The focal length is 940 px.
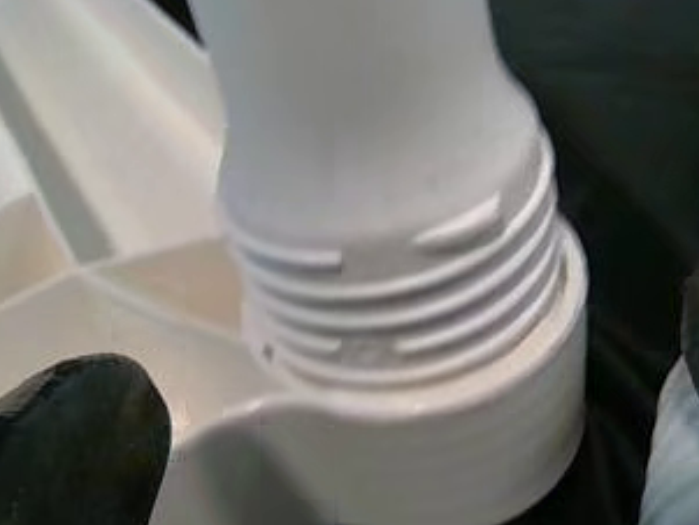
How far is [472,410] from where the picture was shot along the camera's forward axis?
0.116 meters

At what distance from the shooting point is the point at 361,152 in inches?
4.04

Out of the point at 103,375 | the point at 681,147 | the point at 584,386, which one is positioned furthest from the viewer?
the point at 681,147

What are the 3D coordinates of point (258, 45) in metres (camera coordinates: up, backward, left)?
(0.023, -0.097, 0.009)

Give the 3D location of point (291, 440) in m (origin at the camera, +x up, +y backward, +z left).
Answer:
(-0.023, -0.125, 0.008)

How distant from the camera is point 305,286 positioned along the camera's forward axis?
111 millimetres

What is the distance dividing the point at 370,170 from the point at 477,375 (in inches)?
1.19

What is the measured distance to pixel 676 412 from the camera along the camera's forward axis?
0.106 m

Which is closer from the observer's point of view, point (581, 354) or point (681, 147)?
point (581, 354)

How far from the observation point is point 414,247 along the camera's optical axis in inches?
4.17

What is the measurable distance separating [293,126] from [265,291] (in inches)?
0.95

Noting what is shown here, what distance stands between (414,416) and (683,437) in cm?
3.1

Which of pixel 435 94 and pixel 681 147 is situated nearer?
pixel 435 94

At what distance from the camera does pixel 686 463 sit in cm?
10.0

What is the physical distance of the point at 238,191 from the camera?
0.112 metres

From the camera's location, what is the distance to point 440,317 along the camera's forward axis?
111 mm

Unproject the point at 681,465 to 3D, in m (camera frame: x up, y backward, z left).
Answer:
(-0.021, -0.101, -0.035)

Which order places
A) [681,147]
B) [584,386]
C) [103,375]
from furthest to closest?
1. [681,147]
2. [584,386]
3. [103,375]

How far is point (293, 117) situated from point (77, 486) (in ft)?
0.146

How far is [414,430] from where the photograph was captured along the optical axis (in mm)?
117

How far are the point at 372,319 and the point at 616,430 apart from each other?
0.051 m

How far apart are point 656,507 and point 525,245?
33 mm
